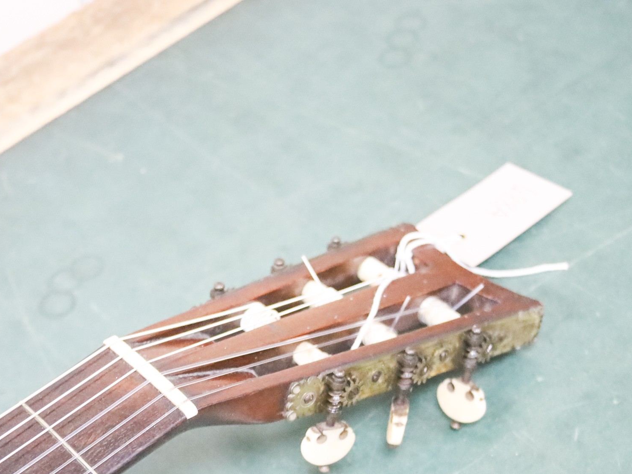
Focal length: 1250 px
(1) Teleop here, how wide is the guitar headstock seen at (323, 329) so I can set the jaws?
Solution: 75mm
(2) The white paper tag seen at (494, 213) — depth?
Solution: 557mm
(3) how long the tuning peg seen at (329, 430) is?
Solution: 38mm
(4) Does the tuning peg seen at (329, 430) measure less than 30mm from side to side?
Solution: Yes
